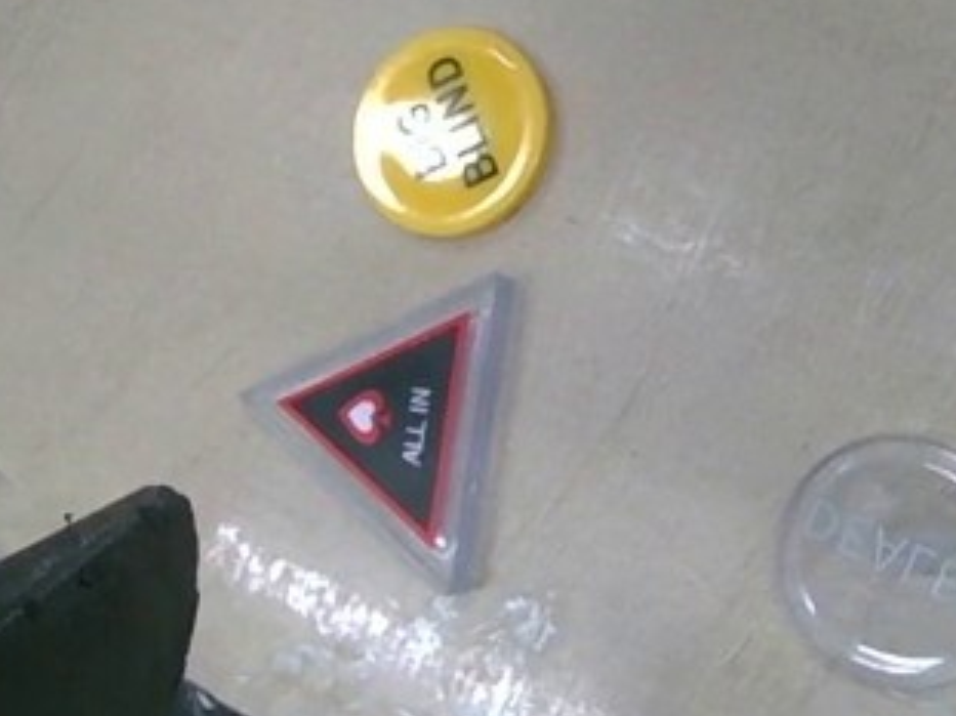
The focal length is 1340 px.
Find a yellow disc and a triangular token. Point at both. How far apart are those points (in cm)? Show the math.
Yellow disc: pixel (459, 112), depth ~ 31.1 cm
Triangular token: pixel (385, 410), depth ~ 30.5 cm
Difference in the image plane ~ 7.1 cm
Depth difference = 31.1 - 30.5 = 0.6 cm
Distance = sqrt(difference in the image plane**2 + depth difference**2) = sqrt(7.1**2 + 0.6**2) = 7.1 cm
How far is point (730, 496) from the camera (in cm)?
28.4
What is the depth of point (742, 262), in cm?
28.9
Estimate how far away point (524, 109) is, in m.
0.31
